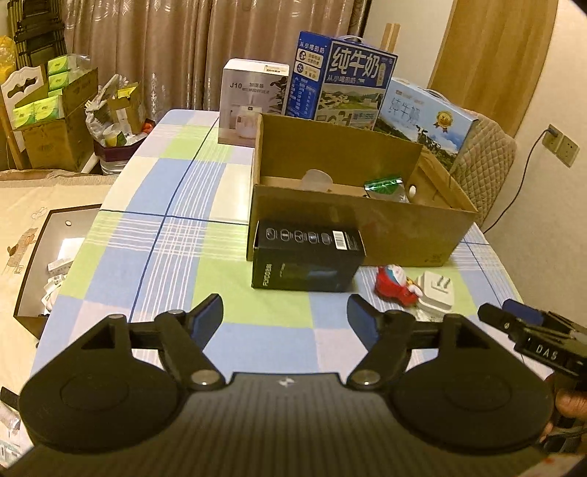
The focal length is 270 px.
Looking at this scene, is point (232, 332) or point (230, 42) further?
point (230, 42)

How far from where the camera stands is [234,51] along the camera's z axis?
4.149 feet

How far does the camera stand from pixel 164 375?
0.06 m

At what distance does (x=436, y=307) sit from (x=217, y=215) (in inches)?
14.27

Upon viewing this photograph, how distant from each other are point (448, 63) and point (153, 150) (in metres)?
0.87

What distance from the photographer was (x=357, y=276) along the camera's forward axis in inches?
15.17

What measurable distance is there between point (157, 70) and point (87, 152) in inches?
26.74

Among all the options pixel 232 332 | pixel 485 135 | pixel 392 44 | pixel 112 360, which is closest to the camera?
pixel 112 360

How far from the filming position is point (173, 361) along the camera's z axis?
2.58 inches

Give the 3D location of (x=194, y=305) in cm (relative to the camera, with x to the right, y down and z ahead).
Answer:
(-11.0, 8.7, 30.7)

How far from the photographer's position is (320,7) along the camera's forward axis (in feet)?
3.56

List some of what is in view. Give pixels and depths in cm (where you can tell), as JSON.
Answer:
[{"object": "white appliance box", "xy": [253, 99], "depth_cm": 51.6}, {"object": "black box", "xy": [306, 259], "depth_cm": 30.6}, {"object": "white plug adapter", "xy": [437, 292], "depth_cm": 34.7}, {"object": "padded chair", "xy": [484, 158], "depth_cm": 79.1}, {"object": "clear cup", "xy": [317, 179]}, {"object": "open cardboard box", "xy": [352, 228], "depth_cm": 33.6}]

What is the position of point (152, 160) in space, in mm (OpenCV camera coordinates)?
(-276, -148, 504)

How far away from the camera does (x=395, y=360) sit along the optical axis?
67mm

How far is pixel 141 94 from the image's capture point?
0.98m

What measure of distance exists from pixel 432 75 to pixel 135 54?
154.4 centimetres

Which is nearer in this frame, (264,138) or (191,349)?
(191,349)

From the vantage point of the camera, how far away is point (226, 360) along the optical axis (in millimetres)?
266
